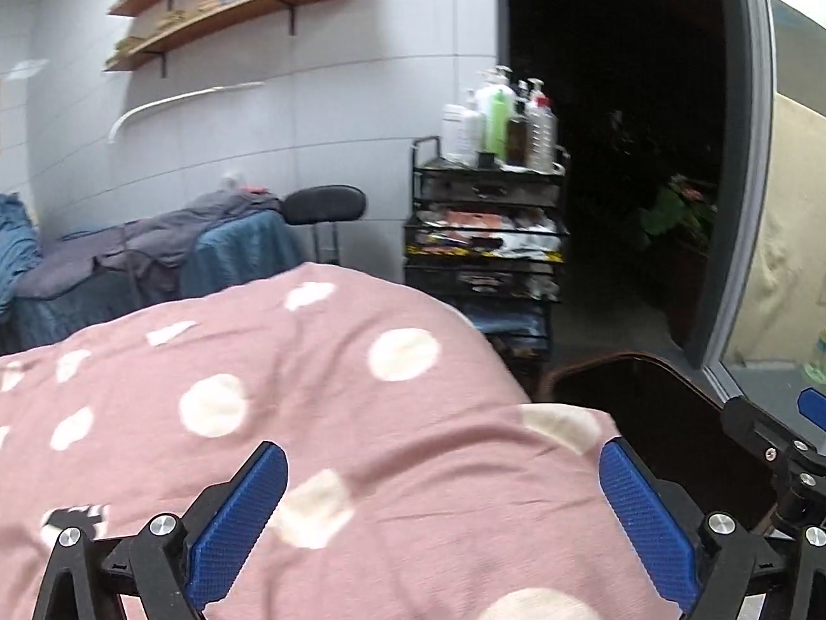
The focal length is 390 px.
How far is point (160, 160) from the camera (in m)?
1.311
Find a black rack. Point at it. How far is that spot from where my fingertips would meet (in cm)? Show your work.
Where the fingertips would meet: at (443, 434), depth: about 13.1 cm
Black rack: at (493, 280), depth: about 76.2 cm
Ahead = object depth - fingertip depth = 76.2 - 13.1 = 63.1 cm
Right of the fingertips: about 9.6 cm
Down from the fingertips: about -13.6 cm
Total distance = sqrt(ahead^2 + right^2 + down^2) = sqrt(63.1^2 + 9.6^2 + (-13.6)^2) = 65.3 cm
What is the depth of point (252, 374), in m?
0.350
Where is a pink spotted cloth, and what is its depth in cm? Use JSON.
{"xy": [443, 570], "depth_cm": 17.0}
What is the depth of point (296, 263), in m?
1.338
